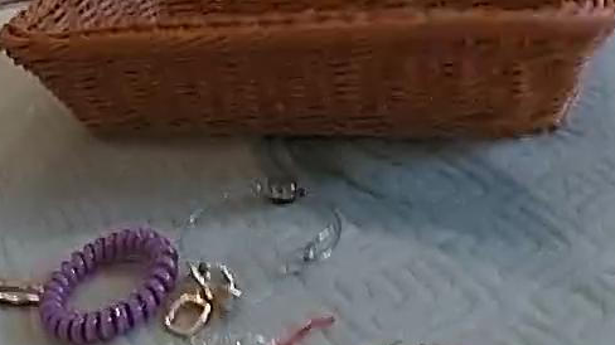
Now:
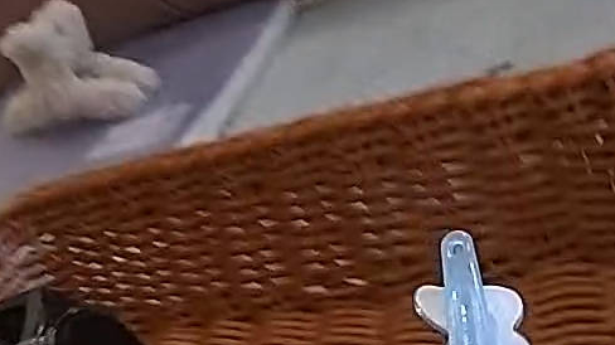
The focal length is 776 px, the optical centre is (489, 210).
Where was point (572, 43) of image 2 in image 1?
out of view
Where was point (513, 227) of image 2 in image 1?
out of view
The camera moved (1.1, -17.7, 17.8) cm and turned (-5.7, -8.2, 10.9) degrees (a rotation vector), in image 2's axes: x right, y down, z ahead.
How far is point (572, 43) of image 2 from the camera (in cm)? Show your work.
Match in image 1: out of view, so can't triangulate
Depth ≈ 36.7 cm
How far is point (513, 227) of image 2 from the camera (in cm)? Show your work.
Match in image 1: out of view, so can't triangulate
Depth ≈ 24.2 cm
